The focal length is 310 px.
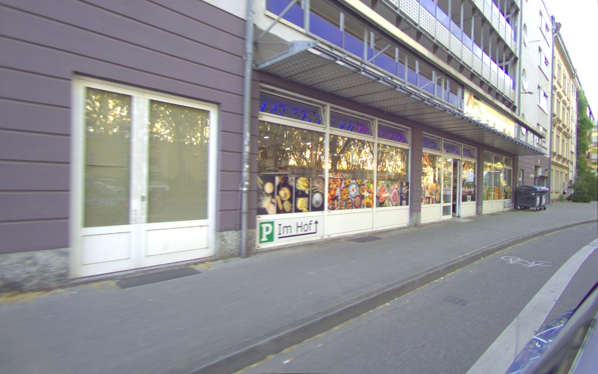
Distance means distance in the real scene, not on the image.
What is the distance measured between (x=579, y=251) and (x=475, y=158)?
7045mm

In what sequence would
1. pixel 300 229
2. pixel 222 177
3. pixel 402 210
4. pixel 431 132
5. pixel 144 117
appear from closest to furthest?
pixel 144 117 → pixel 222 177 → pixel 300 229 → pixel 402 210 → pixel 431 132

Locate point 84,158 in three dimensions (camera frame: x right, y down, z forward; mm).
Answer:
(-2615, -298, 3836)

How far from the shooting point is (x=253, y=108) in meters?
5.38

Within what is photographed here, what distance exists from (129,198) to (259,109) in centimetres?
251

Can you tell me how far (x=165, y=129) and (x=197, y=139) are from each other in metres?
0.50

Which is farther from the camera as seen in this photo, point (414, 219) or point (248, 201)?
point (414, 219)

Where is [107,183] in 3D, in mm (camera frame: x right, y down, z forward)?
(-2456, -1, 4048)

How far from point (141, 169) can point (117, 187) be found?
38cm

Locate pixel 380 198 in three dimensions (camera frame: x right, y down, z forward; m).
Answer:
(2.33, 0.40, 8.41)

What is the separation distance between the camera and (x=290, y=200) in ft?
20.5

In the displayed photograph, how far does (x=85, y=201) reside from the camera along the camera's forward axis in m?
3.89

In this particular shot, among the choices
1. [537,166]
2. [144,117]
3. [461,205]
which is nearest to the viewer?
[144,117]

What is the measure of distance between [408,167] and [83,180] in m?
8.59

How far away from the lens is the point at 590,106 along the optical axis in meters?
43.8

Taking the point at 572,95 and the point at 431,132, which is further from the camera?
the point at 572,95

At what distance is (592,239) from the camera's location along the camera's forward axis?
8.87 m

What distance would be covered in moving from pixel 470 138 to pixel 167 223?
1249cm

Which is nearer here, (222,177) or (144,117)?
(144,117)

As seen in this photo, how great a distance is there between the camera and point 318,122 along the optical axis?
6791 mm

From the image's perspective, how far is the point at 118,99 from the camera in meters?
4.13

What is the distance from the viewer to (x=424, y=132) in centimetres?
1022

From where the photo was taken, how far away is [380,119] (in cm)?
875
